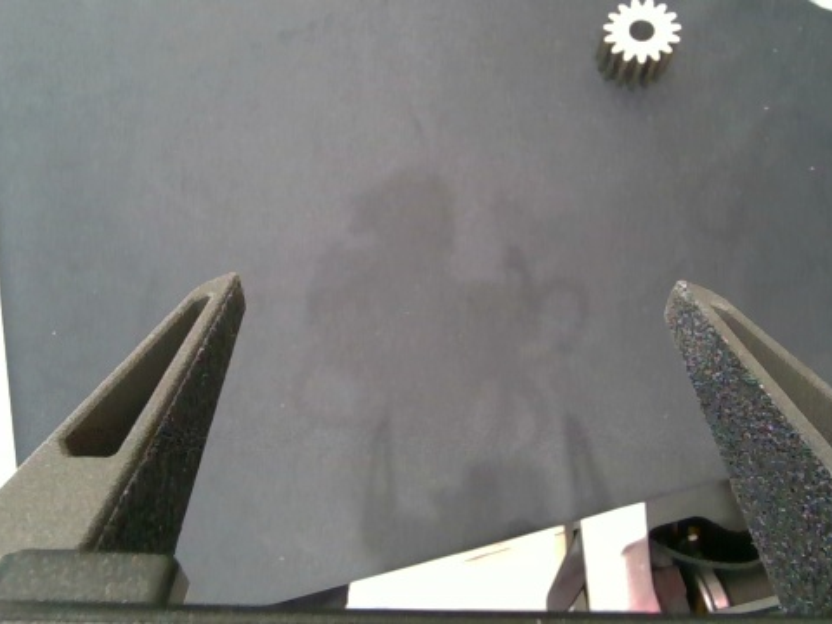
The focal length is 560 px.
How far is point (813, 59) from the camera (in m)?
0.334
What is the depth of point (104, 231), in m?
0.364
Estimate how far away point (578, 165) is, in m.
0.337
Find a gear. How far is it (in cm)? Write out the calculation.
Location: (642, 28)
Opposite edges: (605, 32), (671, 52)
Apparent size = sqrt((671 - 605)^2 + (52 - 32)^2) = 69 px
Actual size ≈ 3.9 cm
Distance from the camera = focal length * actual size / apparent size = 560 * 3.9 / 69 = 31.7 cm
